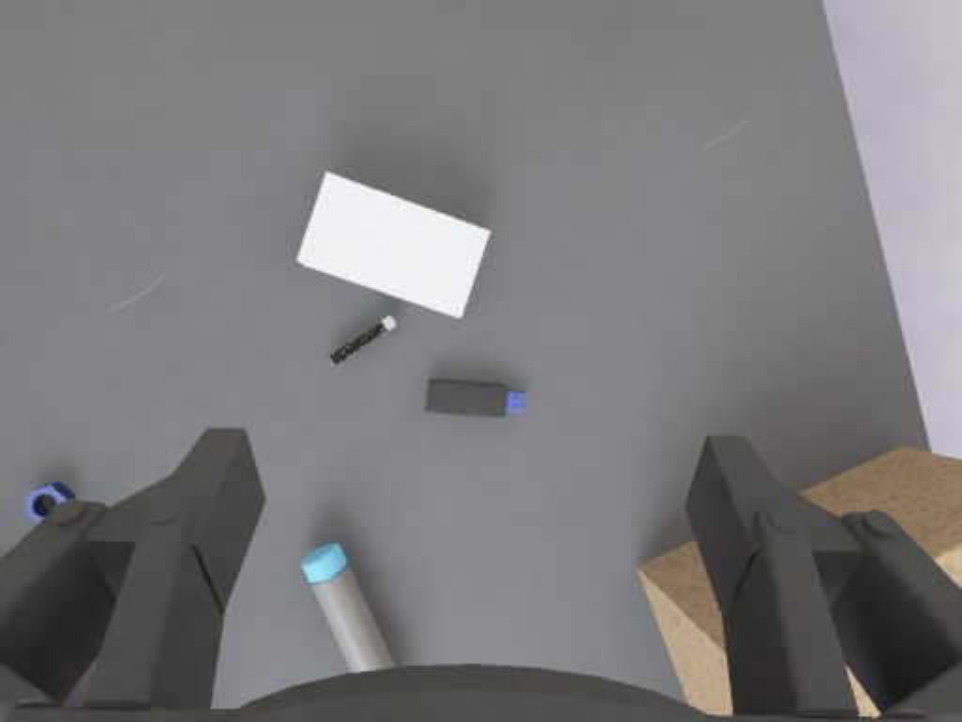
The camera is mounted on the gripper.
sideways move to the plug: left by 0.3 centimeters
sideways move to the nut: left by 15.7 centimeters
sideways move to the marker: left by 4.8 centimeters
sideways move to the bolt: left by 4.3 centimeters
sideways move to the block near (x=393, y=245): left by 3.1 centimeters
